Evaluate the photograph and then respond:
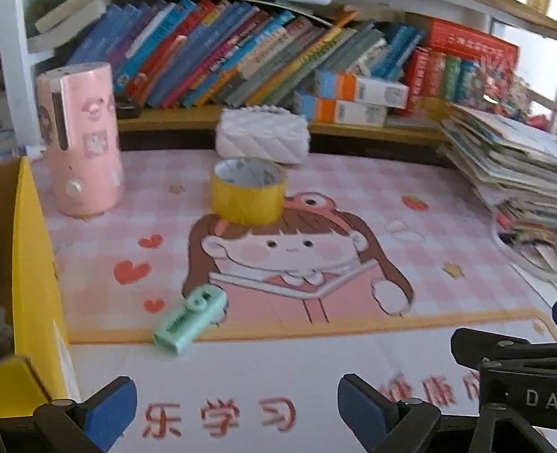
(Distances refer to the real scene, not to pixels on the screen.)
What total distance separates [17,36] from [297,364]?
1.883 feet

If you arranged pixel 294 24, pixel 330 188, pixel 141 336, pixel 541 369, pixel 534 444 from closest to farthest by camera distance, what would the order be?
pixel 534 444 → pixel 541 369 → pixel 141 336 → pixel 330 188 → pixel 294 24

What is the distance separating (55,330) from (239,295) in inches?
6.05

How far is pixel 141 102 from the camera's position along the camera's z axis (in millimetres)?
589

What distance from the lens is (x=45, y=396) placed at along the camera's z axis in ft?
0.403

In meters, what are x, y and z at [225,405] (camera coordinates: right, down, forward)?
(-0.032, 0.113, 0.227)

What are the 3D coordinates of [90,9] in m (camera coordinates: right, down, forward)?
(-0.268, -0.342, 0.475)

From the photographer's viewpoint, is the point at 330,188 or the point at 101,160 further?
the point at 330,188

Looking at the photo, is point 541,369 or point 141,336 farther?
point 141,336

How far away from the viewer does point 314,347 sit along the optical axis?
27.7 centimetres

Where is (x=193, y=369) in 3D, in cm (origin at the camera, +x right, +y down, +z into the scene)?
(-5.8, 9.7, 24.9)

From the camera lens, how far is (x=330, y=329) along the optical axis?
294 mm

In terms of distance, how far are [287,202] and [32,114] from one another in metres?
0.421

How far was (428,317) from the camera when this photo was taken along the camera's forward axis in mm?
316

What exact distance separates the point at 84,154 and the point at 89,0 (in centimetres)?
31.2

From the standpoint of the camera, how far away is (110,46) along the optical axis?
54.5 centimetres

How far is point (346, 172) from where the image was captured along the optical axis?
1.788 feet

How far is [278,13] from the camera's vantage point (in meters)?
0.557

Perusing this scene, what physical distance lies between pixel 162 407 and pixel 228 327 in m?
0.084

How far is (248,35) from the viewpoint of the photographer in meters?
0.567

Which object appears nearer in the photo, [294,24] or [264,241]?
[264,241]

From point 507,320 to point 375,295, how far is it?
139 mm

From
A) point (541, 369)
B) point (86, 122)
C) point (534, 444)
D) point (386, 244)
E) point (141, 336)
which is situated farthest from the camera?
point (386, 244)
